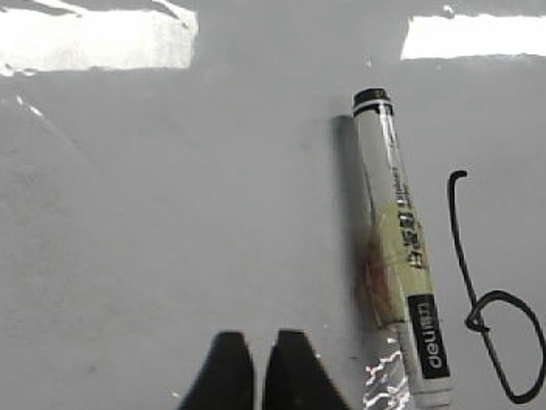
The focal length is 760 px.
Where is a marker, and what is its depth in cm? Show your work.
Position in the image: (402, 292)
Opposite edges: (369, 289), (430, 278)
Apparent size = √((430 - 369)² + (289 - 278)²) = 62 px
Physical size ≈ 2.2 cm
Distance = focal length · physical size / apparent size = 760 · 2.2 / 62 = 27.0 cm
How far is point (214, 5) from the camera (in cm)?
27.5
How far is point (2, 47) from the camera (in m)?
0.231
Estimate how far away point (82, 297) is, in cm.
22.4
